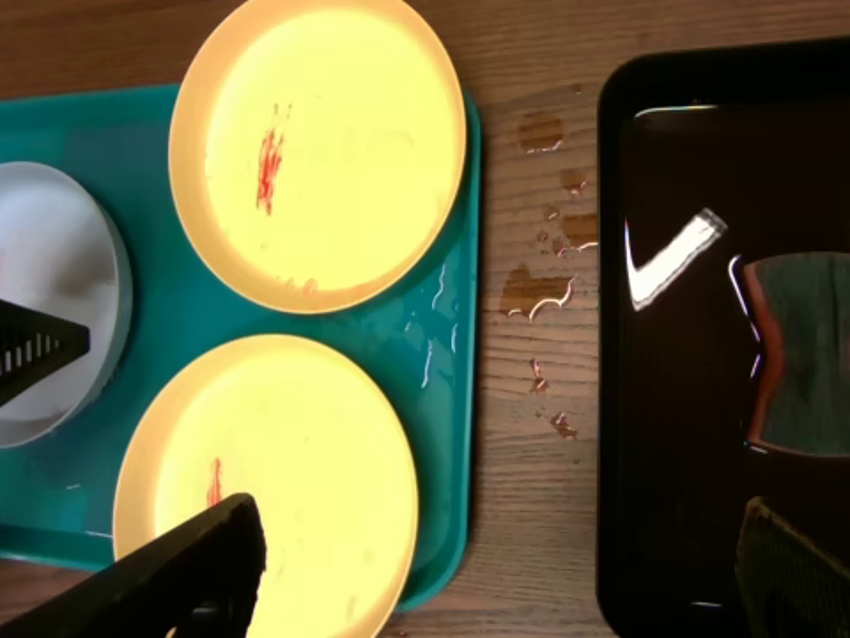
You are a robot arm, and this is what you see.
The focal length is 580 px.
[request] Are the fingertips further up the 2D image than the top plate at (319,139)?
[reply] no
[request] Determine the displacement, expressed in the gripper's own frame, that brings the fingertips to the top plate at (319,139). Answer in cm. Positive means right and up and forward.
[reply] [-10.7, 2.6, 28.0]
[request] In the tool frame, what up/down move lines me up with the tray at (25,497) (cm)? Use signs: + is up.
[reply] -19.8
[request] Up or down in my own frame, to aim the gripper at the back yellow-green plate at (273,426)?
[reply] down
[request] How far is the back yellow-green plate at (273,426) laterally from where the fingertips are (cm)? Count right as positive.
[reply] -13.2
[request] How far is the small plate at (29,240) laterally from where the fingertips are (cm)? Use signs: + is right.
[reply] -32.7
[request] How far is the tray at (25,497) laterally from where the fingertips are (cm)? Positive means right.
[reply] -31.8
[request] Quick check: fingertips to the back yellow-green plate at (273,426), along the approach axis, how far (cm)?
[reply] 20.4
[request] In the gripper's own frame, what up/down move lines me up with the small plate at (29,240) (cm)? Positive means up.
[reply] -4.4
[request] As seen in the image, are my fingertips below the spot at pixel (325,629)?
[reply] no
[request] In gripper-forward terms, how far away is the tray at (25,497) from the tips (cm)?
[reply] 22.3
